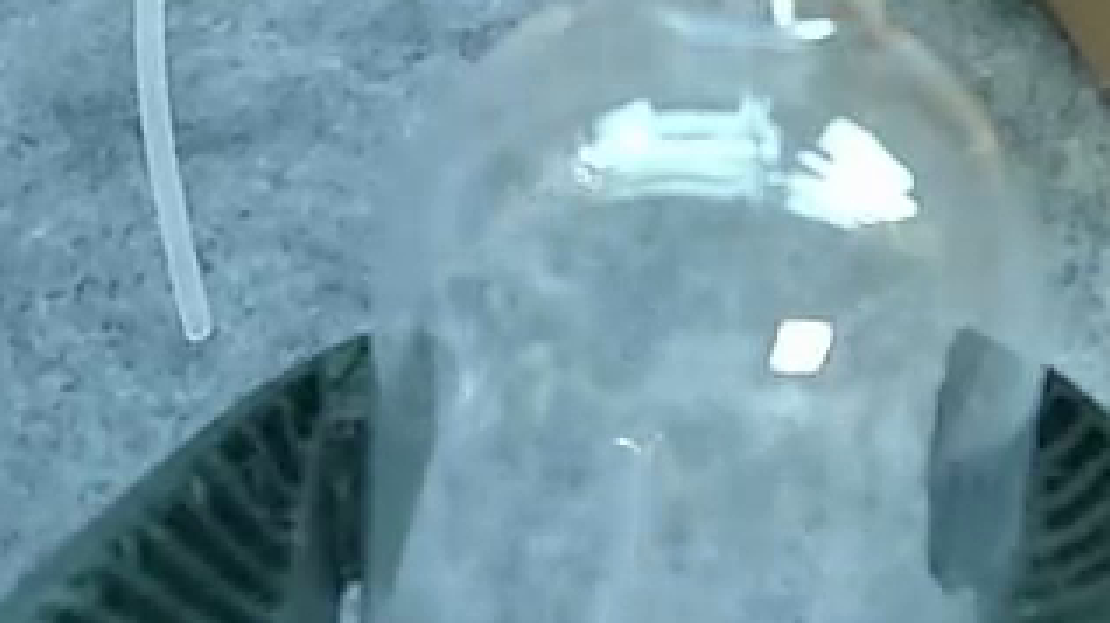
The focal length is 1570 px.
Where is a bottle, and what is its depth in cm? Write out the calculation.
Pixel: (702, 442)
Edge pixels: (381, 328), (1037, 383)
Size in pixels = √((1037 − 381)² + (383 − 328)²) = 658 px
Actual size ≈ 4.6 cm
Depth = focal length × actual size / size in pixels = 1570 × 4.6 / 658 = 11.0 cm
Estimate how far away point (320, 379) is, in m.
0.119
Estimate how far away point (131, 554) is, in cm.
9.6
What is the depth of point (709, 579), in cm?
10.3
